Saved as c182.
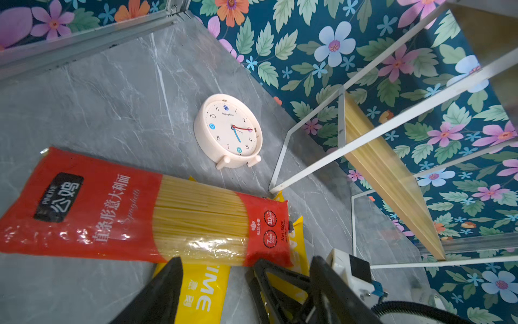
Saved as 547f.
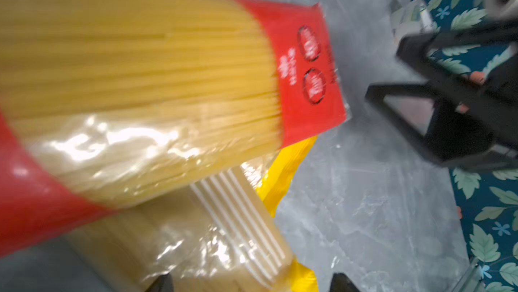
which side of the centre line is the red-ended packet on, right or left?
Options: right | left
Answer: left
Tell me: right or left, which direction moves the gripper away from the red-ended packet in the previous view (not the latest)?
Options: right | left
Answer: right
